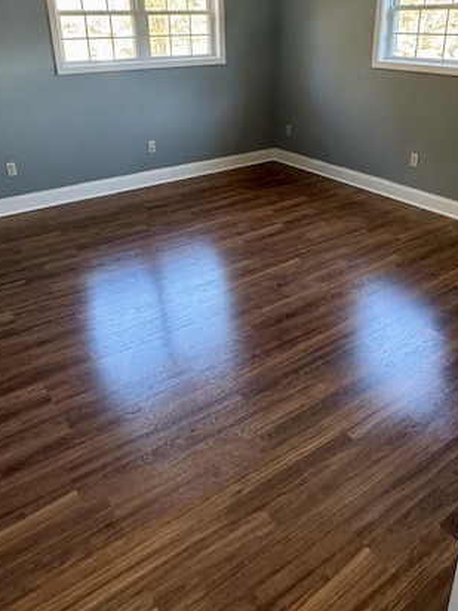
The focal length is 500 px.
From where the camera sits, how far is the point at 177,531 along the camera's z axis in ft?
6.01

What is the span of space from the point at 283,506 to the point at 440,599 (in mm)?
537

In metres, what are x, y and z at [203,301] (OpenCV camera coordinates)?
(-0.14, -0.06, 3.07)

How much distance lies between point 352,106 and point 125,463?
3.93 m

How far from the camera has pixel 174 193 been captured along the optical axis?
189 inches

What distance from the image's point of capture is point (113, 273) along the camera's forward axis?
343 centimetres

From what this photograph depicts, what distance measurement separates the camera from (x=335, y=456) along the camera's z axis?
2.06 metres

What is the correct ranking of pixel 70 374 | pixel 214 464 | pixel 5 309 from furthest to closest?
pixel 5 309 > pixel 70 374 > pixel 214 464

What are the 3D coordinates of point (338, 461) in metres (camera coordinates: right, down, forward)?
(0.43, 0.57, 2.04)

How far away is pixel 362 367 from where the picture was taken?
2504 millimetres

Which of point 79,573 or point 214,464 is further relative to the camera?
point 214,464

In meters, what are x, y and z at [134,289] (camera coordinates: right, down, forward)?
(-0.59, -0.14, 3.23)

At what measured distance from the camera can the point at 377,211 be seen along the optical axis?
14.0ft

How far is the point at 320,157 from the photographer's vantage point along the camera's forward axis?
519cm

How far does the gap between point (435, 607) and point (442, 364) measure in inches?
46.3

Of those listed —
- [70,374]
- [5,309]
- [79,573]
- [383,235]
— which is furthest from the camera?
[383,235]

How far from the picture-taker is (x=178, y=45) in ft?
15.4

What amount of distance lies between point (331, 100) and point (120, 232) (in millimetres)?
2538

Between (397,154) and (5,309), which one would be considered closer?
(5,309)

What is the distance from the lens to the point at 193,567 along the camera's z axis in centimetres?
173

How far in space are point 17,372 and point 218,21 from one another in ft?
13.0

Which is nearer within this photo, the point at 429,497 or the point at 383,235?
the point at 429,497

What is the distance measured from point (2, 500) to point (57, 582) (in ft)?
1.37
